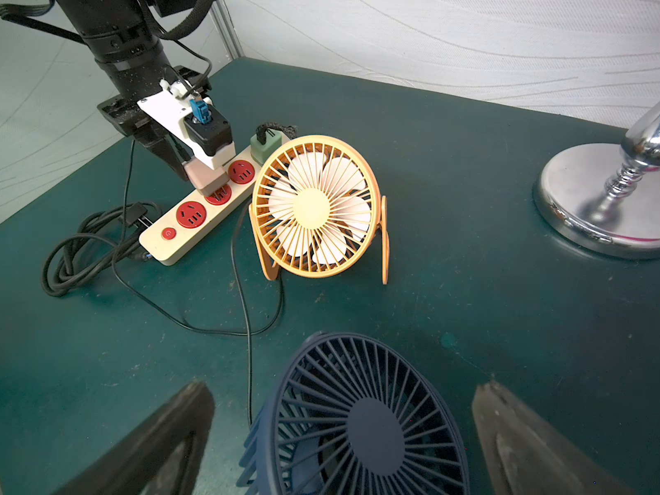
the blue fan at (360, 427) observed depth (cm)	16.3
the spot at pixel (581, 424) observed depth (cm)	22.1
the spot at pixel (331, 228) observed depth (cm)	28.5
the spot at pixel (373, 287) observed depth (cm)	31.9
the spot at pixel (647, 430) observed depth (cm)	21.2
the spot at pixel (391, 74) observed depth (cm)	54.7
